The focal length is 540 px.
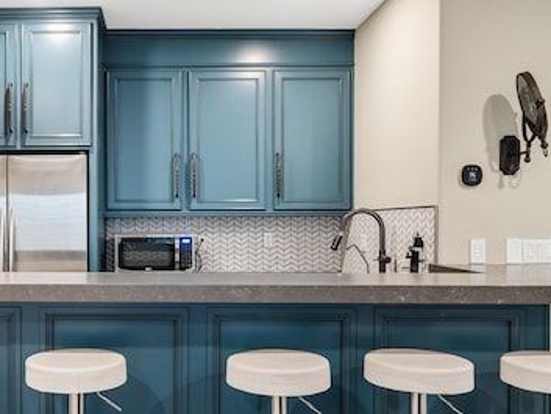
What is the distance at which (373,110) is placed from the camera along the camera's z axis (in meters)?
3.57

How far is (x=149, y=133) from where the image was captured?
3708mm

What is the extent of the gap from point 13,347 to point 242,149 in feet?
7.34

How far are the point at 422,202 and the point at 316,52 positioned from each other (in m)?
1.49

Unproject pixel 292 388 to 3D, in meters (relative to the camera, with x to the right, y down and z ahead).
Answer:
(0.05, 0.56, 1.65)

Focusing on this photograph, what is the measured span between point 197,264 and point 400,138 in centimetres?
165

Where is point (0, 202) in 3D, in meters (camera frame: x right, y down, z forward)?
(-1.69, -0.03, 3.12)

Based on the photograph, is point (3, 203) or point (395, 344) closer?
point (395, 344)

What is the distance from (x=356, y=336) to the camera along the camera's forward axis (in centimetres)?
210

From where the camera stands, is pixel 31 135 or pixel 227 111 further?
pixel 227 111

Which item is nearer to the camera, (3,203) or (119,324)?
(119,324)

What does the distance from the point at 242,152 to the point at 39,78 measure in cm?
142

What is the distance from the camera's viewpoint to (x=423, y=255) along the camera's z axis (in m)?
2.91

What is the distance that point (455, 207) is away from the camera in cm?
279

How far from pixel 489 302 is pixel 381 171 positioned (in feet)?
5.45

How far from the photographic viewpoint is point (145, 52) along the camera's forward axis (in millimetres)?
3724

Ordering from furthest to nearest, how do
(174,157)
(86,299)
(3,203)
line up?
(174,157) → (3,203) → (86,299)

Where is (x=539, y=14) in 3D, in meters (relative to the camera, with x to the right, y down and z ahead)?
(1.27, -0.93, 2.91)

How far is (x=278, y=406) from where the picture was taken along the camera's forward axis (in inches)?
67.6

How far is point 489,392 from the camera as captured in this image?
2167mm

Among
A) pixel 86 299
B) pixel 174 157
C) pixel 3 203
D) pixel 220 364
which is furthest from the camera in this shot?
pixel 174 157

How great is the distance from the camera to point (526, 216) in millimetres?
2837

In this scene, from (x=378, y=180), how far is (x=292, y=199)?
0.64m
